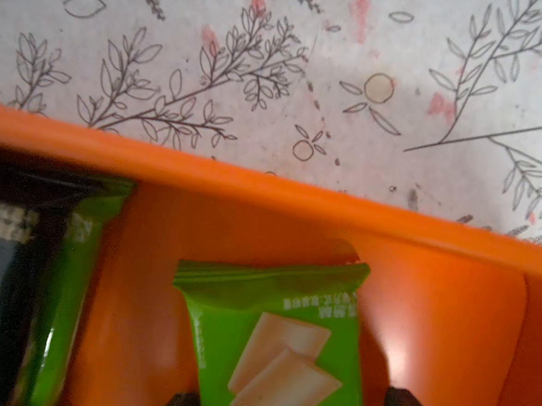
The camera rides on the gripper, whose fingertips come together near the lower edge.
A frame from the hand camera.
1. How far does the green cookie packet located at 279,370 sit from the gripper fingertips? Tell me briefly.
approx 24 mm
